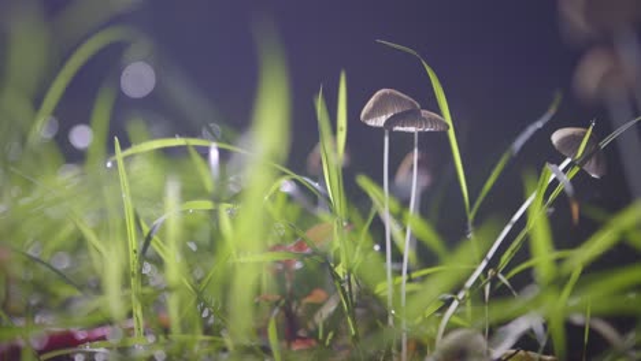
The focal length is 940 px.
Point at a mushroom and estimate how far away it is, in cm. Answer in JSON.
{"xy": [377, 119], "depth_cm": 22.5}
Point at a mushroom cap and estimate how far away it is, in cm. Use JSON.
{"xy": [417, 122], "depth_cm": 21.4}
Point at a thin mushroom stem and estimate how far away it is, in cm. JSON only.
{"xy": [388, 231], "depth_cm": 21.0}
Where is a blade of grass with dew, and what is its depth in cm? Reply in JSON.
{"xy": [260, 179], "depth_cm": 20.1}
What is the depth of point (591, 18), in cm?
19.9
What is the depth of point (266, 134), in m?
0.202
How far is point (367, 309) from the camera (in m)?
0.225
